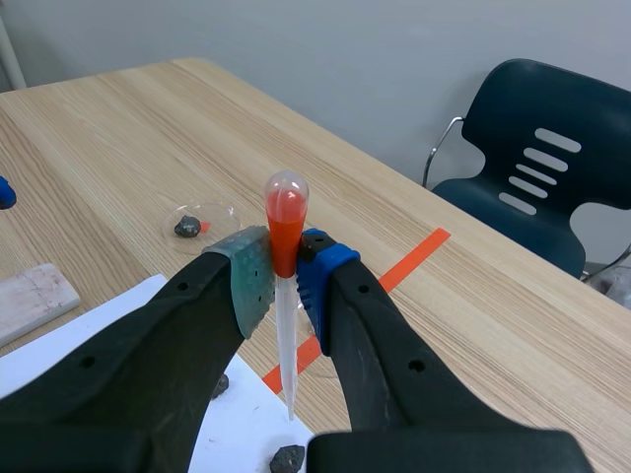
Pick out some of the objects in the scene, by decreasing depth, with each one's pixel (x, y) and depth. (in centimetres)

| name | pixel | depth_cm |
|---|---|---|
| dark green chair | [553, 141] | 94.1 |
| clear petri dish | [218, 221] | 48.6 |
| black rock | [188, 226] | 45.2 |
| orange tape strip | [309, 351] | 37.4 |
| clear petri dish | [322, 367] | 36.5 |
| black rock | [222, 385] | 33.1 |
| white paper sheet | [242, 430] | 31.7 |

